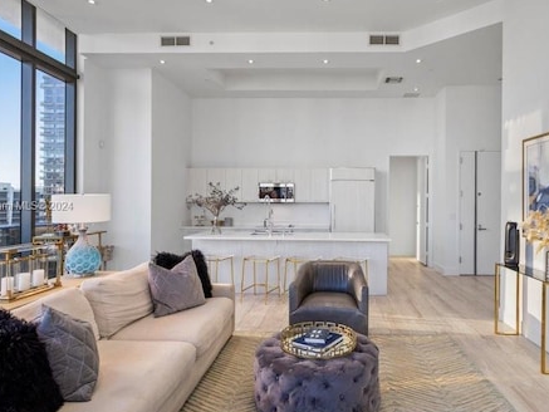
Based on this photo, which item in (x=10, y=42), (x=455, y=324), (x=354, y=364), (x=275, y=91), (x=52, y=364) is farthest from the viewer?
(x=275, y=91)

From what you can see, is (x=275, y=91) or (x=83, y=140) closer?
(x=83, y=140)

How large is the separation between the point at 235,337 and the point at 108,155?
4.63 m

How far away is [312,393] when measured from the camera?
256 centimetres

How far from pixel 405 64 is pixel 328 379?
577 cm

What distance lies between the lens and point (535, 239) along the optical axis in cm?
361

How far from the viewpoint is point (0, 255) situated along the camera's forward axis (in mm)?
5326

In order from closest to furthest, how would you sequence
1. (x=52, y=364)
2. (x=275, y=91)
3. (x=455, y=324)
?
(x=52, y=364), (x=455, y=324), (x=275, y=91)

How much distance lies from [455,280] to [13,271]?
6.74 meters

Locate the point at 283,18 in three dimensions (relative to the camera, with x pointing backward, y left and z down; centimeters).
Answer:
(-595, -14, -267)

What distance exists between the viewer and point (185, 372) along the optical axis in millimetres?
2856

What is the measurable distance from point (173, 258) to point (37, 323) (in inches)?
77.6

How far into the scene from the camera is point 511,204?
4.68 m

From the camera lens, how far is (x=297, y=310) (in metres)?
3.97

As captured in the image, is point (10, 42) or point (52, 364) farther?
point (10, 42)

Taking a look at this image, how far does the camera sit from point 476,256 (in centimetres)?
801

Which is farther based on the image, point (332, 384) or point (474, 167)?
point (474, 167)

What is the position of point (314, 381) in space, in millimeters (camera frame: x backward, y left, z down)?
(-2564, -255, 1081)

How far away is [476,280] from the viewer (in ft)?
24.6

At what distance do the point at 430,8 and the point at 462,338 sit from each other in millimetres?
4209

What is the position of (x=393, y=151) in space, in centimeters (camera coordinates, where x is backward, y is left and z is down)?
(-918, -270, -123)

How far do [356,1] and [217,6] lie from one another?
185 cm

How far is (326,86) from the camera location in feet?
28.1
